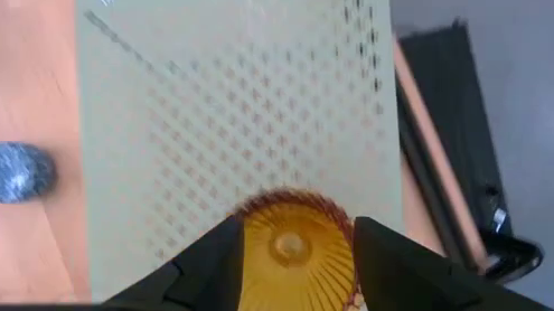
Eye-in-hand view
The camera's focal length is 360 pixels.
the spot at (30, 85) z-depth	0.40 meters
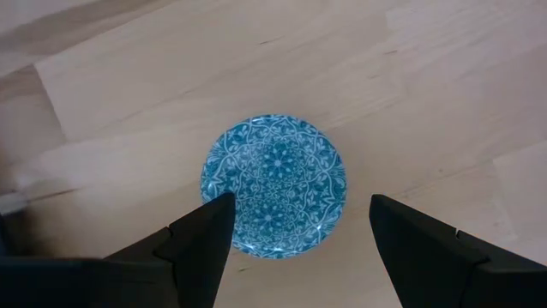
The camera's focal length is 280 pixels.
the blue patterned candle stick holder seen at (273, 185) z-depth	0.12 meters
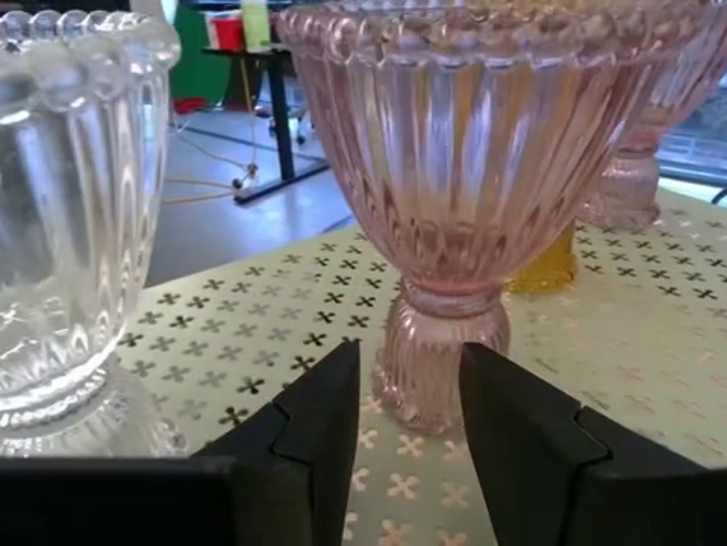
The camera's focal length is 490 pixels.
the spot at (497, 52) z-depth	0.06 meters
